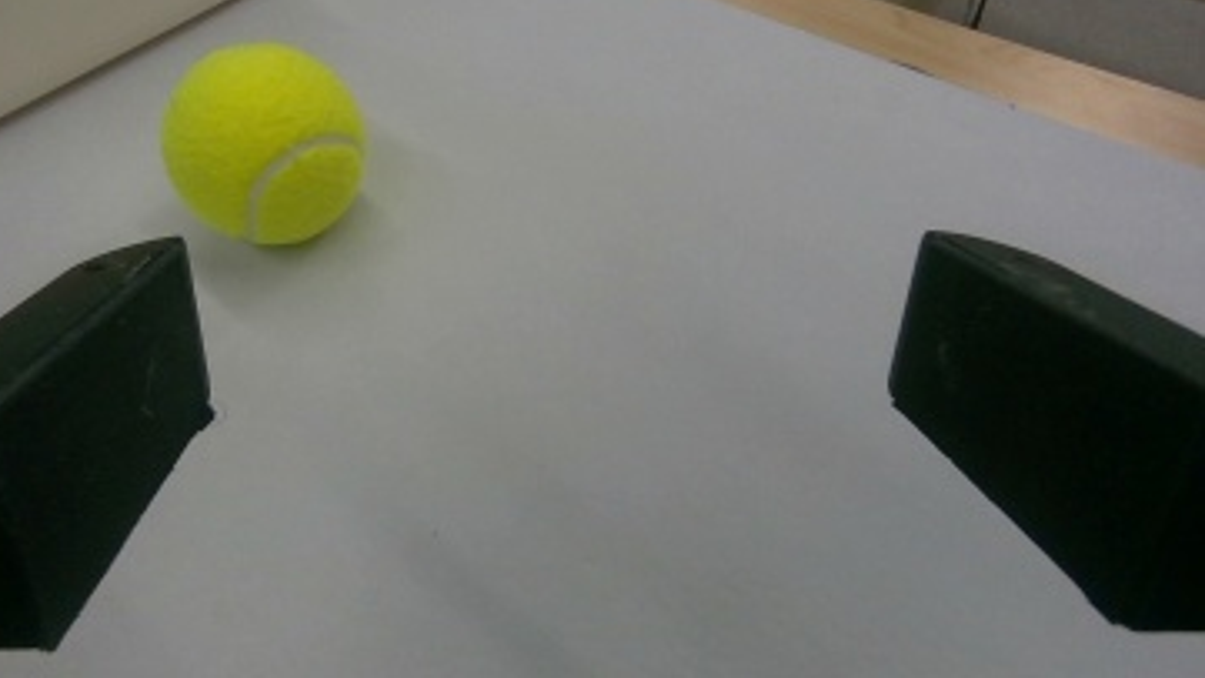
The estimated width of the tennis ball @ (265, 125) is 6.2 centimetres.
The camera sees the tennis ball @ (265, 125) at a depth of 21.7 centimetres.
